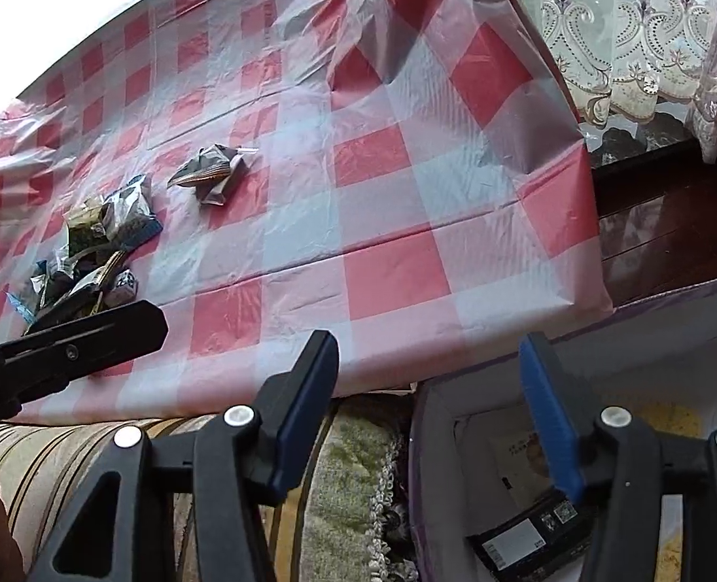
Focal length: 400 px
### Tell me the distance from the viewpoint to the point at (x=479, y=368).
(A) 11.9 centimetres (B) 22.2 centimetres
(B)

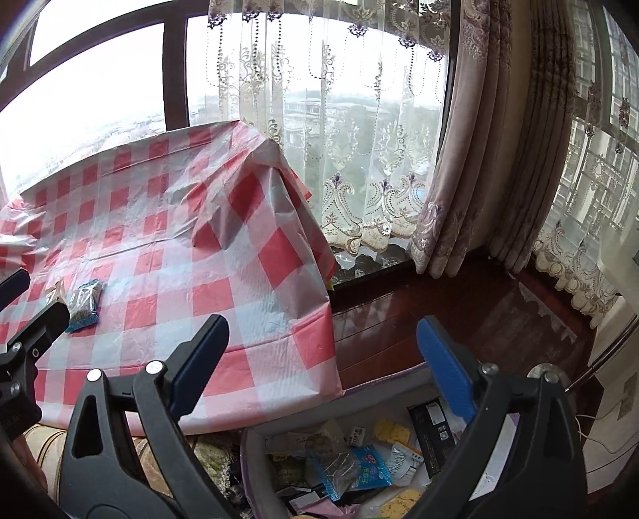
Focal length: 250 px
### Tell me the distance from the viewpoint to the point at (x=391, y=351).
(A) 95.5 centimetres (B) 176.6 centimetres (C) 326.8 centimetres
(A)

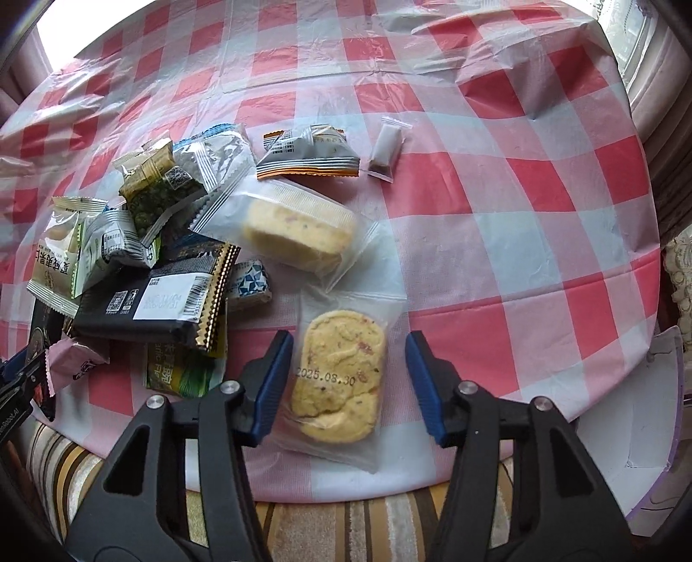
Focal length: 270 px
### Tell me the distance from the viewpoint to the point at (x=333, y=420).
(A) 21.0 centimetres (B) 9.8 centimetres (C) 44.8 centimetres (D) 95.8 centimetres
(B)

